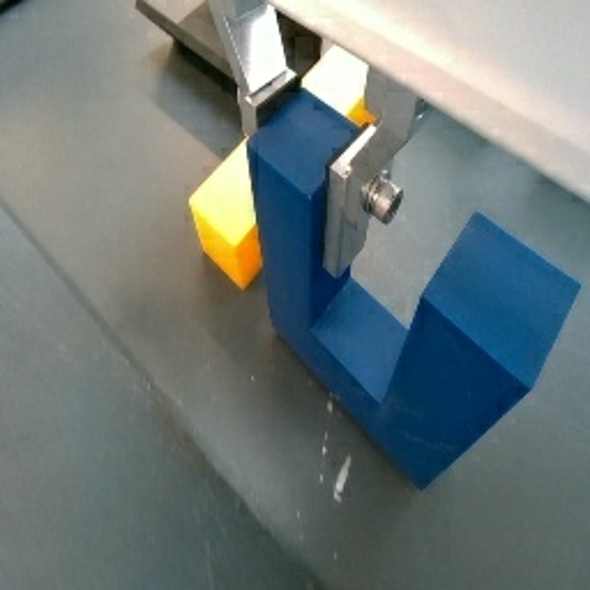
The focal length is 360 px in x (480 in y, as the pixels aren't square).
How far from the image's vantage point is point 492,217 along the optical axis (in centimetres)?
24.2

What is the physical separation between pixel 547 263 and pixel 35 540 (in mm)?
172

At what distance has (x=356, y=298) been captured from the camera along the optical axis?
0.175 m

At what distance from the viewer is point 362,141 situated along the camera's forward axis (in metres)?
0.114

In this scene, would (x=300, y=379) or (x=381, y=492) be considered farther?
(x=300, y=379)

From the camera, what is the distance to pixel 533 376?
0.285 feet

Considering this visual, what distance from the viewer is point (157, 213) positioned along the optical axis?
24.6cm

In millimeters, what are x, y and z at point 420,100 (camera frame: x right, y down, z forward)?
(34, -37, 92)

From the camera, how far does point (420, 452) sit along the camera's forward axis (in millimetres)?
151

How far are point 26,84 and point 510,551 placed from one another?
1.360ft

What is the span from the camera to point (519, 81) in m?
0.059

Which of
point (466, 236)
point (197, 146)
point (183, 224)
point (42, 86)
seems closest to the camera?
point (466, 236)

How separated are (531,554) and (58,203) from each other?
0.320 metres

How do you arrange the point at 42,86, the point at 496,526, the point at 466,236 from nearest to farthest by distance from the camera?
the point at 466,236 < the point at 496,526 < the point at 42,86

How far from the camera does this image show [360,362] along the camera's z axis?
0.162 metres

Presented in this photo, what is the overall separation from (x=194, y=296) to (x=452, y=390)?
15.7cm

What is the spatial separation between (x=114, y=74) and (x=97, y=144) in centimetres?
6.1

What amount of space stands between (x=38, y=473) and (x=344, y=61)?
244 millimetres

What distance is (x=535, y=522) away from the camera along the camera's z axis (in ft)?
0.570

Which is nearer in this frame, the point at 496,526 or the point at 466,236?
the point at 466,236

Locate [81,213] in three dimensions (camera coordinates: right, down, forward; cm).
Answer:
(-14.3, -4.2, 24.6)

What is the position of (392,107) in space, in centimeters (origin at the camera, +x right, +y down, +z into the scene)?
(2.8, -3.8, 9.7)
